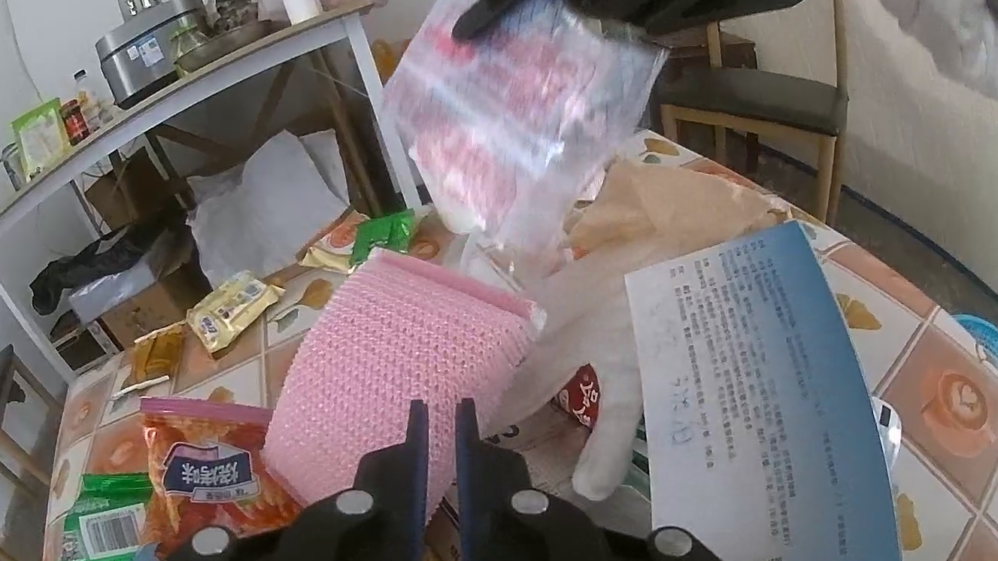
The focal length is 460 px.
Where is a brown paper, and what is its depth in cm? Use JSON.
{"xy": [674, 198], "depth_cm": 14.9}
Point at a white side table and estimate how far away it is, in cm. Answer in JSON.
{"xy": [152, 117], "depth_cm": 69.8}
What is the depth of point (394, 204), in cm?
163.4
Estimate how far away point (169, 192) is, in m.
1.708
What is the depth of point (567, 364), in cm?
18.9
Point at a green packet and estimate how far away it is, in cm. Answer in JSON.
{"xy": [383, 233], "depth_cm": 38.2}
